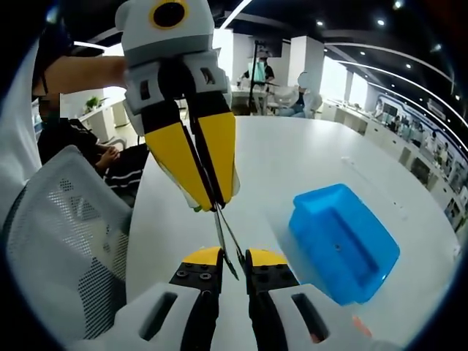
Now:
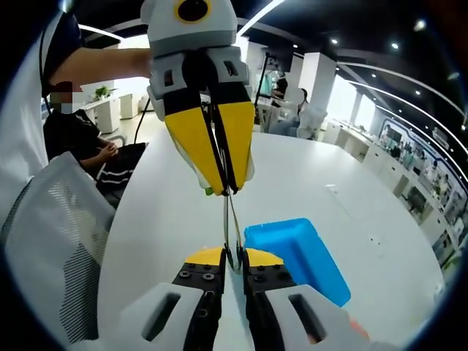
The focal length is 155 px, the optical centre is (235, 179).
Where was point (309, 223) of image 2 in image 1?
[347, 188]
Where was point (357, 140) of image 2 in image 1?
[355, 118]
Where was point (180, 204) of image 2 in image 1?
hidden
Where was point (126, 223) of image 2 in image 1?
[148, 220]
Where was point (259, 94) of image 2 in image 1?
[253, 82]
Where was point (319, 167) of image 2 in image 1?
[331, 142]
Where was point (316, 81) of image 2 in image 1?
[307, 64]
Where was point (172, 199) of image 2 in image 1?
hidden
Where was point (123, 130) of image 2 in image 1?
[120, 136]
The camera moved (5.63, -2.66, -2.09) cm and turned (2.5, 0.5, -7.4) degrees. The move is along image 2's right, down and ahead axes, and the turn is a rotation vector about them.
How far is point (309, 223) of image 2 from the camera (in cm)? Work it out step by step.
Same point in image 1: (347, 188)
Lens distortion: too large to triangulate
Depth by eye ≈ 23.6 cm
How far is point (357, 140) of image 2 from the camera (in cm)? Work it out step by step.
Same point in image 1: (355, 118)
Lens distortion: too large to triangulate
Depth by eye ≈ 228.9 cm
